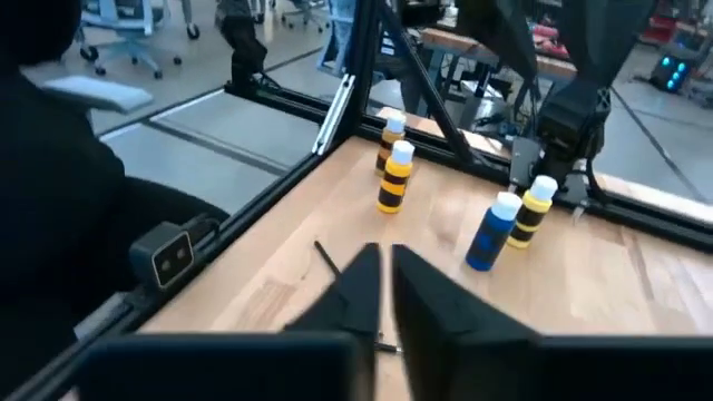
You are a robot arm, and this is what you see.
Operator: Estimate the straight-line distance from the gripper tips to the blue bottle at pixel (498, 221). Measure in mm. Answer in JSON.
Robot: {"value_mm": 326}
Operator: Estimate the straight-line distance from the gripper tips to the white cap at pixel (508, 202). Measure in mm. Answer in JSON.
Robot: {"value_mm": 325}
Operator: Estimate the straight-line distance from the gripper tips to the small yellow bottle at pixel (399, 163). Measure in mm. Answer in JSON.
Robot: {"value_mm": 358}
